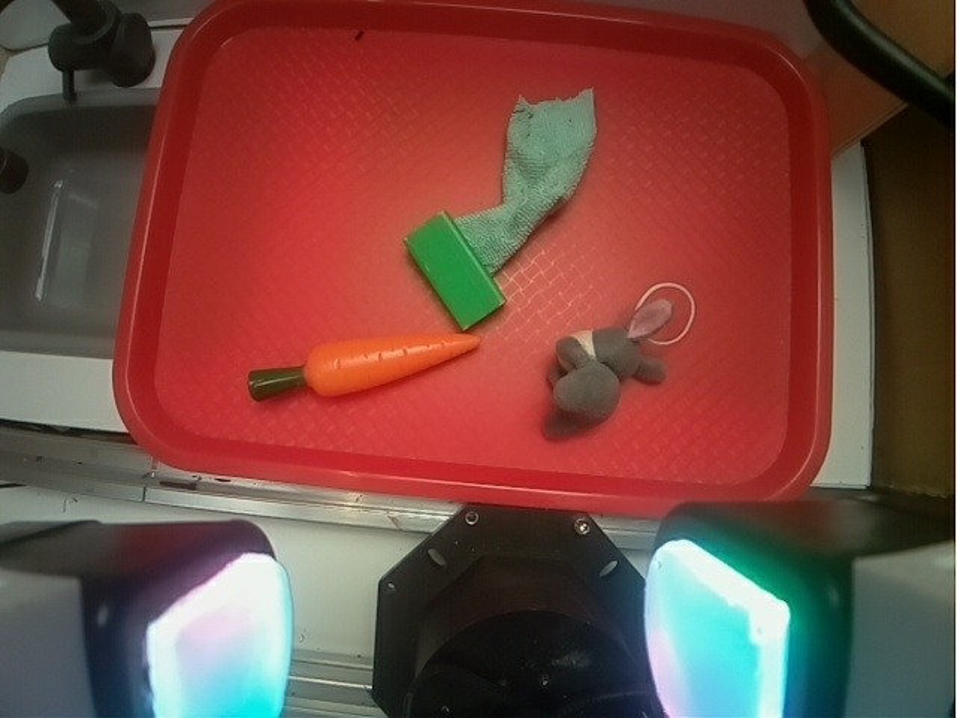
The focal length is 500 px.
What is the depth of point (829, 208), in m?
0.283
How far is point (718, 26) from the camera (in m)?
0.291
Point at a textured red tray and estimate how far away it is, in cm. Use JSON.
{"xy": [717, 165], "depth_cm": 29.3}
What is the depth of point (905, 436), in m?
0.272
